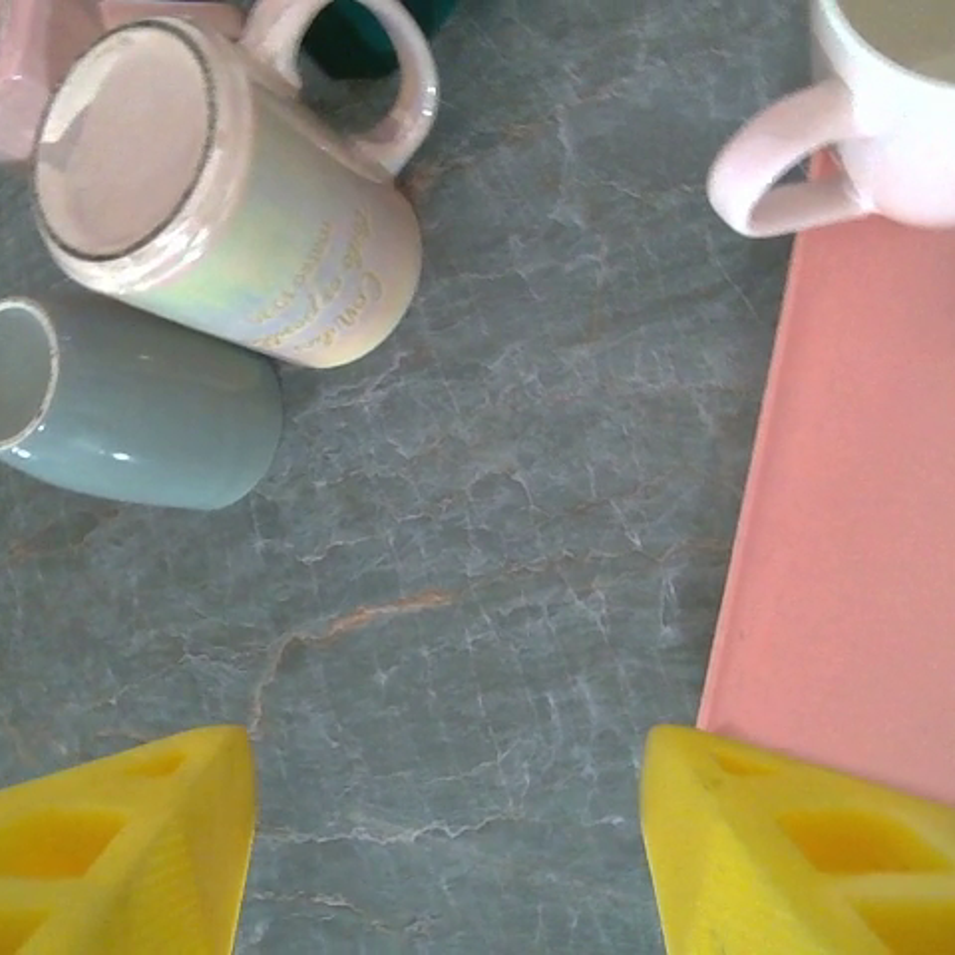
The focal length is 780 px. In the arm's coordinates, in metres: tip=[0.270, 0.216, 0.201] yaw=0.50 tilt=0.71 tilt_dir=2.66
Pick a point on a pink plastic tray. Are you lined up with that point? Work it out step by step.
Pink plastic tray: pixel (896, 647)
Spot straight below the gripper: (685, 637)
Offset right in the picture ≈ 0.062 m
Offset up in the picture ≈ -0.001 m
Picture right, in the arm's axes = (cos(yaw), sin(yaw)) = (cos(0.50), sin(0.50)) = (0.878, 0.479)
Picture up, in the arm's axes = (-sin(yaw), cos(yaw)) = (-0.479, 0.878)
Move = offset right × picture right + offset up × picture up = 0.062 × (0.878, 0.479) + (-0.001) × (-0.479, 0.878) = (0.055, 0.029) m
Target = tip + move = (0.270, 0.216) + (0.055, 0.029) = (0.325, 0.245) m
Distance to move = √(0.055² + 0.029²) = 0.062 m
Lined up (within 0.02 m)? 0.062 ≥ 0.02, so no
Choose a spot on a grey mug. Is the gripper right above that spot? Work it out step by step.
Grey mug: pixel (94, 396)
Spot straight below the gripper: (685, 637)
Offset right in the picture ≈ -0.175 m
Offset up in the picture ≈ 0.080 m
Picture right, in the arm's axes = (cos(yaw), sin(yaw)) = (cos(0.50), sin(0.50)) = (0.878, 0.479)
Picture up, in the arm's axes = (-sin(yaw), cos(yaw)) = (-0.479, 0.878)
Move = offset right × picture right + offset up × picture up = -0.175 × (0.878, 0.479) + 0.080 × (-0.479, 0.878) = (-0.192, -0.014) m
Target = tip + move = (0.270, 0.216) + (-0.192, -0.014) = (0.078, 0.202) m
Distance to move = √((-0.192)² + (-0.014)²) = 0.193 m
Lined up (within 0.02 m)? 0.193 ≥ 0.02, so no
